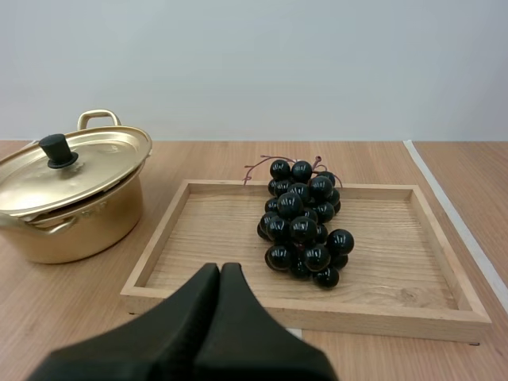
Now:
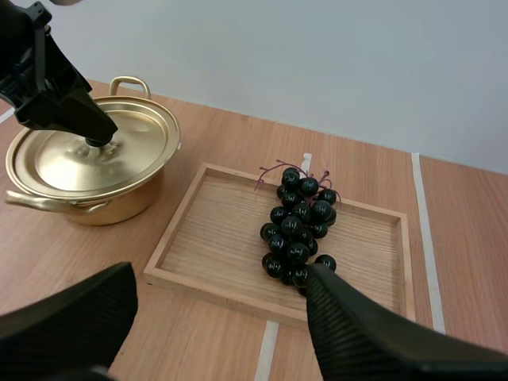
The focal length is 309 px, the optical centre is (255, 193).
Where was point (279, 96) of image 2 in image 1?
[255, 112]
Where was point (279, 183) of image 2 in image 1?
[269, 180]
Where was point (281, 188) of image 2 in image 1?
[272, 183]
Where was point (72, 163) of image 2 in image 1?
[31, 186]
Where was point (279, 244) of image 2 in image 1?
[280, 226]
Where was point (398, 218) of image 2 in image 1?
[411, 191]
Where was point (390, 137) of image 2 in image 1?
[377, 129]
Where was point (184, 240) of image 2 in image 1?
[170, 257]
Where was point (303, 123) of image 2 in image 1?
[285, 135]
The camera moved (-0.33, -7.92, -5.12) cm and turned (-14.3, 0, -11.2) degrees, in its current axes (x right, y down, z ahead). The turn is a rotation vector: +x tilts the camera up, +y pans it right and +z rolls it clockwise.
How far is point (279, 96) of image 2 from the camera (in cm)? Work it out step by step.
Match in image 1: (255, 112)
Lens distortion: small
With the camera's turn undone = (255, 112) rotated by (14.3, 0, 11.2) degrees = (280, 24)
Parallax in y = 24 − 96 = -72 px
Pixels from centre = 24 − 193 = -169 px
Depth = (focal length × move down − pixels from centre × move ahead) / parallax = (309 × (-7.92) − (-169) × (-5.12)) / (-72) = (-2447.28 − 865.28) / (-72) = -3312.56 / (-72) = 46.0 cm
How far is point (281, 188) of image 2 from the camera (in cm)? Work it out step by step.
Match in image 1: (272, 183)
Lens distortion: small
With the camera's turn undone = (272, 183) rotated by (14.3, 0, 11.2) degrees = (282, 108)
Parallax in y = 108 − 188 = -80 px
Pixels from centre = 108 − 193 = -85 px
Depth = (focal length × move down − pixels from centre × move ahead) / parallax = (309 × (-7.92) − (-85) × (-5.12)) / (-80) = (-2447.28 − 435.2) / (-80) = -2882.48 / (-80) = 36.0 cm
